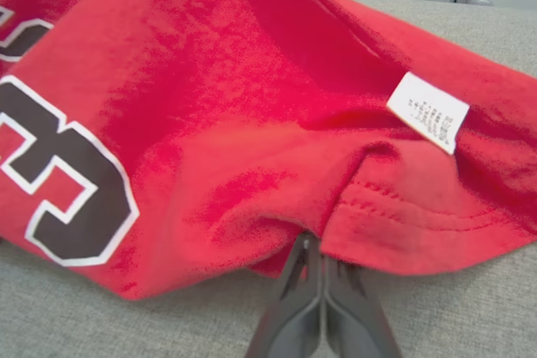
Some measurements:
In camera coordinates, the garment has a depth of fifteen centimetres.
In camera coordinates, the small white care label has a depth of fourteen centimetres.
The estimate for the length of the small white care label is three centimetres.
